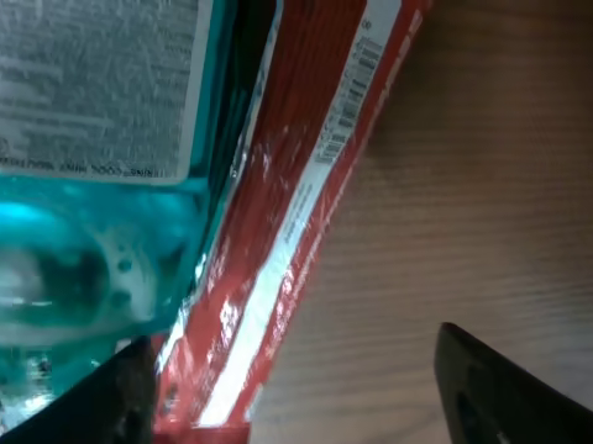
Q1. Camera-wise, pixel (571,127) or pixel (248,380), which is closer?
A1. Pixel (248,380)

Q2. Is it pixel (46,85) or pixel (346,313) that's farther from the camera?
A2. Pixel (346,313)

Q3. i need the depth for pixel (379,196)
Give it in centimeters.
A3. 13.7 centimetres

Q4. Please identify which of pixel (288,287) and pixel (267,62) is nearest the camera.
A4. Pixel (267,62)

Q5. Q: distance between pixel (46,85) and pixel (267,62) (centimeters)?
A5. 4.2 centimetres

